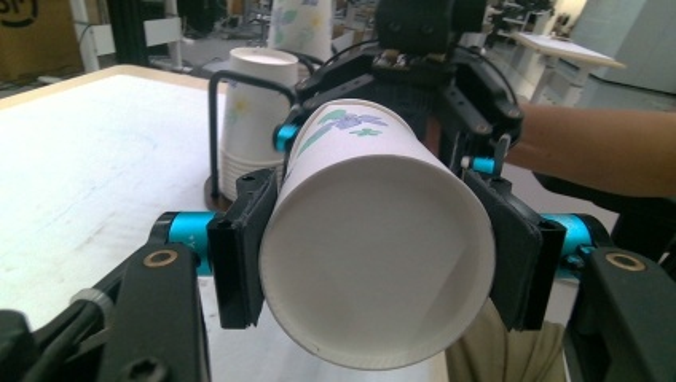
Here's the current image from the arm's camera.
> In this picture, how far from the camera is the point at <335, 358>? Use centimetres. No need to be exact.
8 cm
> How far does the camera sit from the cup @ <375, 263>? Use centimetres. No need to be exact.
8 cm
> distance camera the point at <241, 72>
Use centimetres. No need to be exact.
26 cm
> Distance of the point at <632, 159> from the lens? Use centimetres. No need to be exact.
30 cm
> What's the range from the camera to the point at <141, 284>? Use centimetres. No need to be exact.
6 cm
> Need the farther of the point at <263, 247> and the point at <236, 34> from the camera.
the point at <236, 34>
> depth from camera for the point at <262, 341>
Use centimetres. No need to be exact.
22 cm
